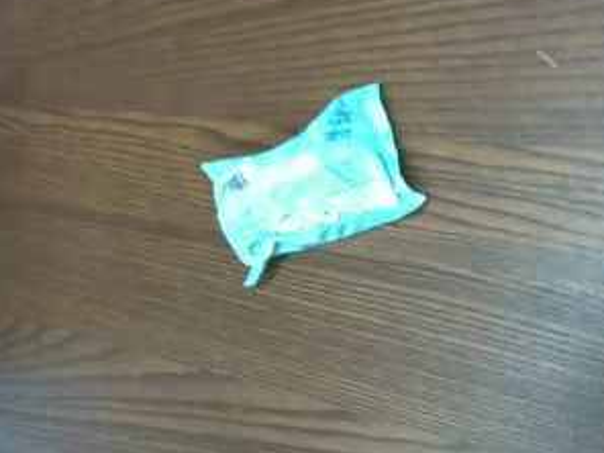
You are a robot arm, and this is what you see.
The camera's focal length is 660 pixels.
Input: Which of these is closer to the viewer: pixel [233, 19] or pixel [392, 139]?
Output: Pixel [392, 139].
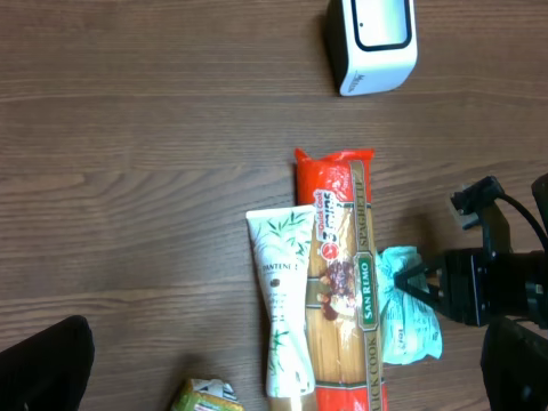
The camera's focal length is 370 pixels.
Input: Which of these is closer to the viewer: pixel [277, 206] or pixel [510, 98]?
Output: Pixel [277, 206].
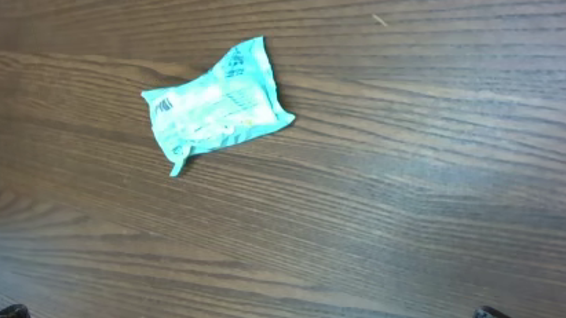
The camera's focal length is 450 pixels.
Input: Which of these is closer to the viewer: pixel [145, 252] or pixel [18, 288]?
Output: Pixel [145, 252].
